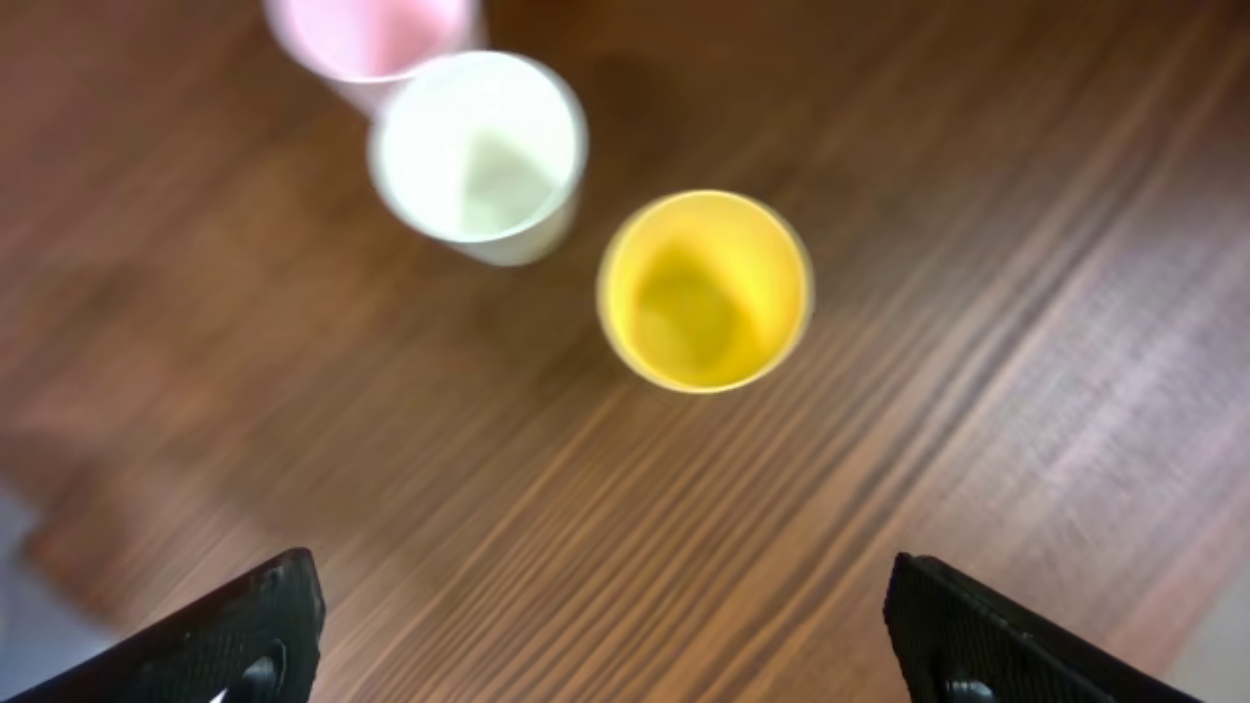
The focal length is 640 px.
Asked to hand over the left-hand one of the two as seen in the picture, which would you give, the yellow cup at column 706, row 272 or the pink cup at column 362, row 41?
the pink cup
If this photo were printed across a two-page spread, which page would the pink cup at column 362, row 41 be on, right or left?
left
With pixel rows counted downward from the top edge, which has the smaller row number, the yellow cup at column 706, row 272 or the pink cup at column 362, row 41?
the pink cup
